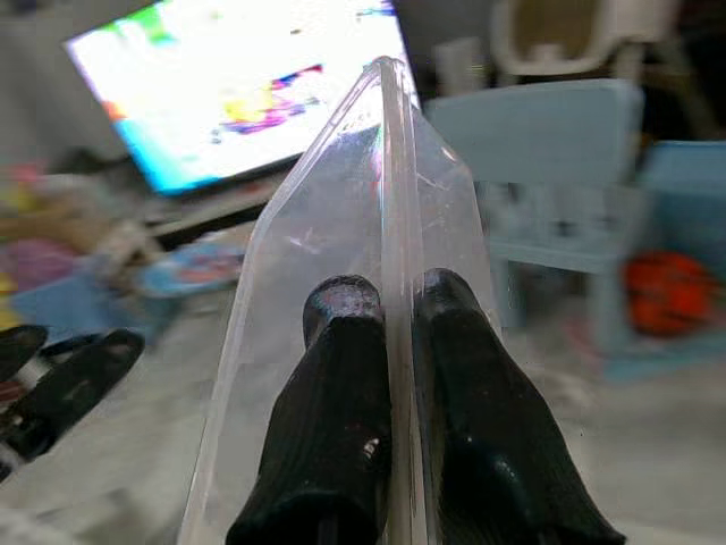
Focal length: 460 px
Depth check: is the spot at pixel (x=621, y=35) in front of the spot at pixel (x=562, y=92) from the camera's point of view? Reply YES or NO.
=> NO
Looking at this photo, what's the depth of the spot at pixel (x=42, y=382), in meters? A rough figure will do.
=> 0.22 metres
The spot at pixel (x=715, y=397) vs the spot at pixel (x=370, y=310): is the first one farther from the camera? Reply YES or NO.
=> YES
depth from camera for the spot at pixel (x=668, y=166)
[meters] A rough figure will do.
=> 0.98 metres
